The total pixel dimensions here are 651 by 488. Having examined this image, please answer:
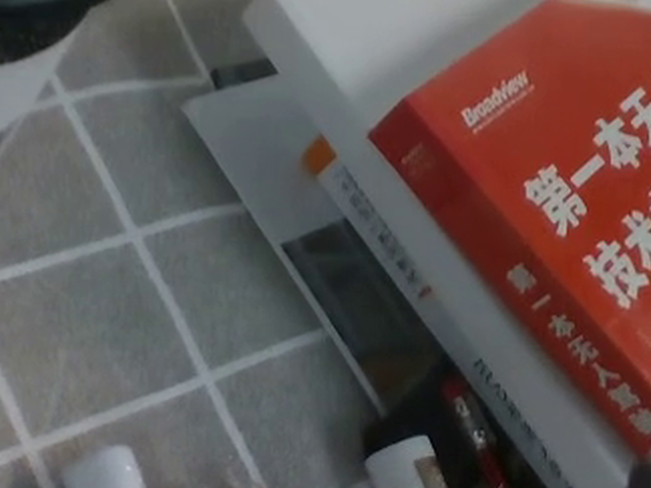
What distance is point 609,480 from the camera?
27.9 cm

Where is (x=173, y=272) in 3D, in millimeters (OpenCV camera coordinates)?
(-36, 7, 285)

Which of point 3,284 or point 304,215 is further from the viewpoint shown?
point 304,215

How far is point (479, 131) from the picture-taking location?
0.933 feet

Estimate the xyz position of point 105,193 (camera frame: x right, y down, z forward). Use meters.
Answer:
(-0.052, -0.012, 0.286)

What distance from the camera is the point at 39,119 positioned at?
28.7 cm

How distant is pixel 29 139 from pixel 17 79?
82mm

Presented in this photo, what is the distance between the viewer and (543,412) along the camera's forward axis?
0.934 ft

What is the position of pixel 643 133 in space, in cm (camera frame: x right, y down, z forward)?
(8.1, -2.8, 31.6)

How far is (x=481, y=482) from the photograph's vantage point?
29.8 centimetres

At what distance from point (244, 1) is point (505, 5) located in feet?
0.237

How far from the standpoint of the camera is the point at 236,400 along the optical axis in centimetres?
27.6

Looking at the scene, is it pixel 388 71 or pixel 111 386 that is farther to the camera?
pixel 388 71

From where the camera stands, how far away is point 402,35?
0.311 meters

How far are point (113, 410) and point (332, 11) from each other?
0.114 m

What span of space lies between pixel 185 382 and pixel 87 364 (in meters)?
0.023

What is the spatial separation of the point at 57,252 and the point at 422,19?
0.373 feet

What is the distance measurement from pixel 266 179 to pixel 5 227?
7.4cm

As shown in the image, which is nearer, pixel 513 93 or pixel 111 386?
pixel 111 386

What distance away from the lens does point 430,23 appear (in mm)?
318

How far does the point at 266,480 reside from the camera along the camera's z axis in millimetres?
270
